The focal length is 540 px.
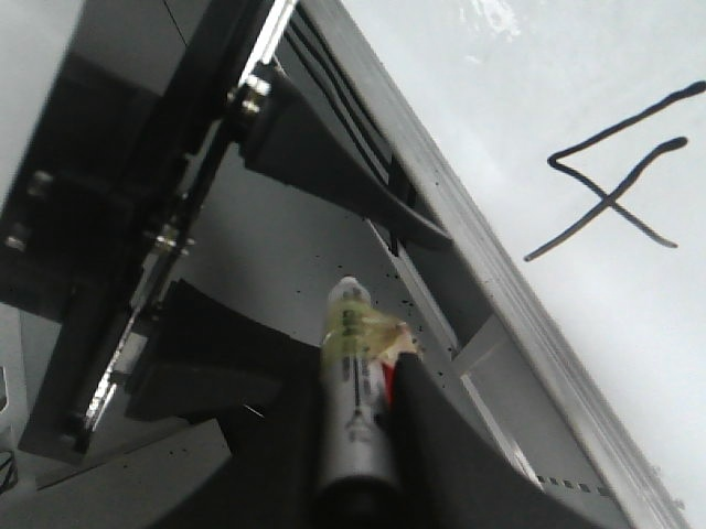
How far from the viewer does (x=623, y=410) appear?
0.213 meters

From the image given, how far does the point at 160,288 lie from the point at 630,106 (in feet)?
0.583

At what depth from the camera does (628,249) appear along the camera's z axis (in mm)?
208

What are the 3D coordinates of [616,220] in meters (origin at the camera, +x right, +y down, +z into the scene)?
(0.100, -0.012, 0.210)

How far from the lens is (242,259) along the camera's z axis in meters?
1.227

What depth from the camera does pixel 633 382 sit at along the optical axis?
8.30 inches

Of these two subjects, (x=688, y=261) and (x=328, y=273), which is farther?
(x=328, y=273)

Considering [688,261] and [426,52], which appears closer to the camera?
[688,261]

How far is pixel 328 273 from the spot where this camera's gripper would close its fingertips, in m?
1.068

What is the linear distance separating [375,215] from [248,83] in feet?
0.154

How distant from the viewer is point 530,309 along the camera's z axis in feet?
0.762

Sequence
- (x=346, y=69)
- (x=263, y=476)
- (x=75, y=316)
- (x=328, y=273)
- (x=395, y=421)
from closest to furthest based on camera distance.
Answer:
(x=263, y=476) < (x=395, y=421) < (x=75, y=316) < (x=346, y=69) < (x=328, y=273)

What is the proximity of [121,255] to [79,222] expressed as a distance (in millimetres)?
11

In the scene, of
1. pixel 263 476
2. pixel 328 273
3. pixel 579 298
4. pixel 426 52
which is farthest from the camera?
pixel 328 273

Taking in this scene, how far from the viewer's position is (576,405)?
22.0 cm

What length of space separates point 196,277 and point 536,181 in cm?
109.8

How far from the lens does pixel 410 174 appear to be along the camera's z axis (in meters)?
0.265

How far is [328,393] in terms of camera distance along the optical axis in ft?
0.353

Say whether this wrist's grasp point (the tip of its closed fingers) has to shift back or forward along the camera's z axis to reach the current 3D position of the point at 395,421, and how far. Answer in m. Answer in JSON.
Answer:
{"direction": "back", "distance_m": 0.020}

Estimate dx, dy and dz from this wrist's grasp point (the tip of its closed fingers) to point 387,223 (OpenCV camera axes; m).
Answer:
(0.008, -0.040, 0.032)

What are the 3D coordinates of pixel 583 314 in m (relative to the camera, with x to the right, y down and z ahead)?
(0.092, 0.025, 0.221)

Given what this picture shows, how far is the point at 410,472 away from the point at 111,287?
83 mm

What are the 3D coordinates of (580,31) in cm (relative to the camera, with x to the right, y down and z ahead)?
(8.7, -8.6, 21.2)

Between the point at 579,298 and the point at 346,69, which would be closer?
the point at 579,298

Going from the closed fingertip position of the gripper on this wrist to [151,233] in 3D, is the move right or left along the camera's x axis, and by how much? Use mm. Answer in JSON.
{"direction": "left", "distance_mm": 51}

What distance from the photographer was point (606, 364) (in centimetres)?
21.6

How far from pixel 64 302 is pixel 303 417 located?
0.236ft
